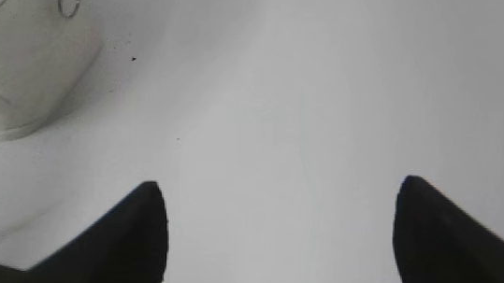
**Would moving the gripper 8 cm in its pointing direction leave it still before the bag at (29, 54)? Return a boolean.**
True

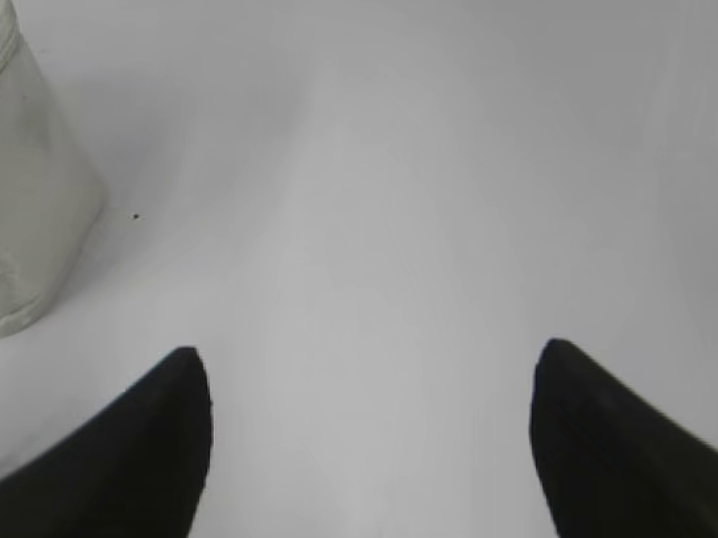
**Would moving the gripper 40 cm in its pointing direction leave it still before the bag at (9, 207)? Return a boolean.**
False

